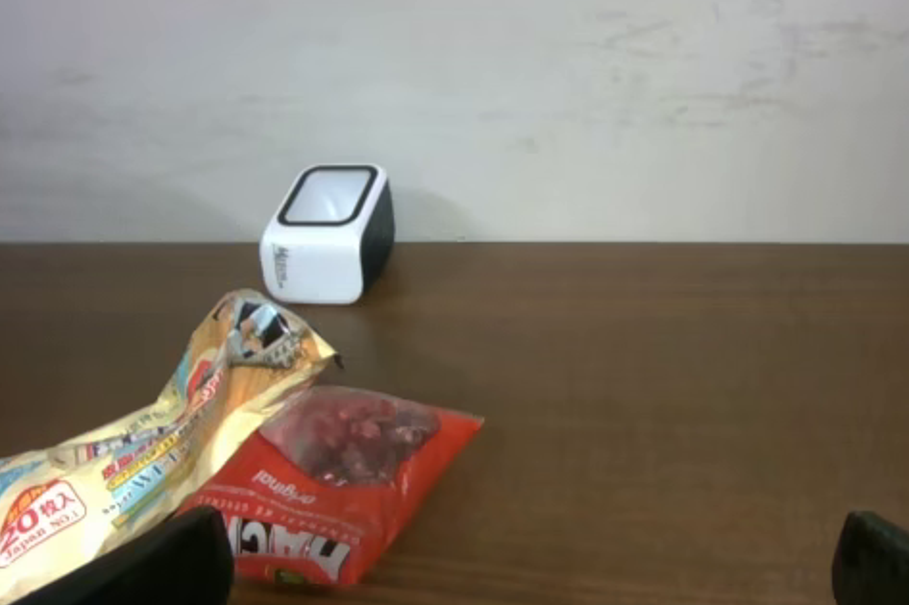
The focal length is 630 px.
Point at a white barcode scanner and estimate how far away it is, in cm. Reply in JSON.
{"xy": [327, 241], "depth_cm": 50.9}
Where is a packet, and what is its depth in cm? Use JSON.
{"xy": [323, 484], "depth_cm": 27.4}
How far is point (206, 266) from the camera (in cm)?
62.0
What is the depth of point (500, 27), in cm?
53.8
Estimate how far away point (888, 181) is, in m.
0.56
